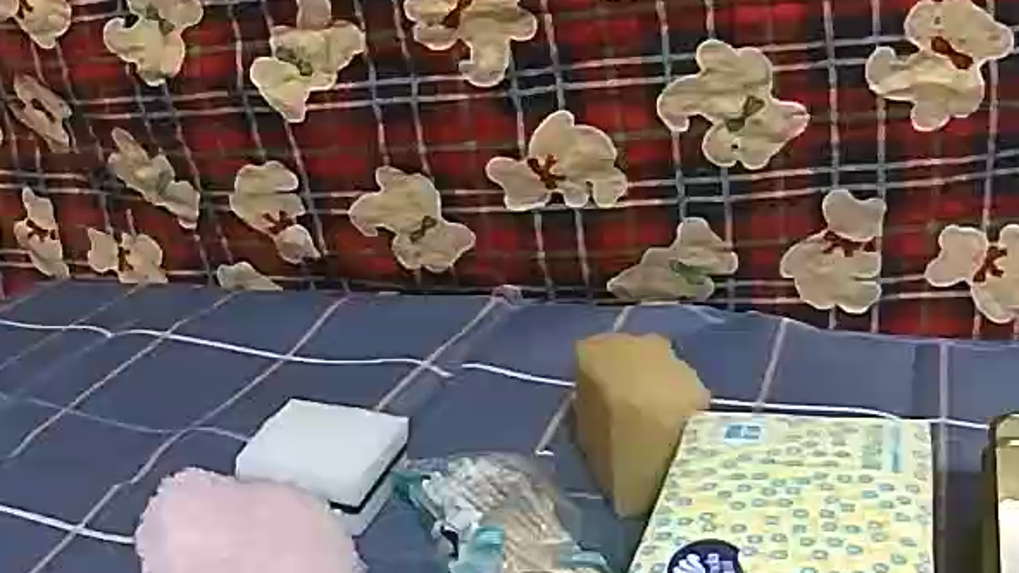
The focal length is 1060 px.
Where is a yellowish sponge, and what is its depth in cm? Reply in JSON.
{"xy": [640, 392], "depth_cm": 41.1}
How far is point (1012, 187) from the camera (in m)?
0.527
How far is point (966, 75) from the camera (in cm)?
49.8
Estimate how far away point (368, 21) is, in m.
0.559
